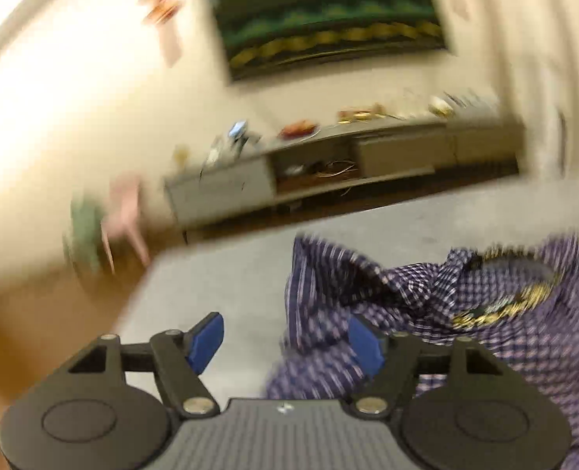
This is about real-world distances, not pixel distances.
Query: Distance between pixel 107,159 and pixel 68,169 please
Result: It's about 0.37 m.
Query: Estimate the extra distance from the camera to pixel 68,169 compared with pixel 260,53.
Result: 0.23 m, approximately.
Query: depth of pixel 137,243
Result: Roughly 1.58 m.
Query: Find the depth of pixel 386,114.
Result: About 1.63 m from the camera.
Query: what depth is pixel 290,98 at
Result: Roughly 1.59 m.
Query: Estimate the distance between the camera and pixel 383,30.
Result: Looks like 1.31 m.
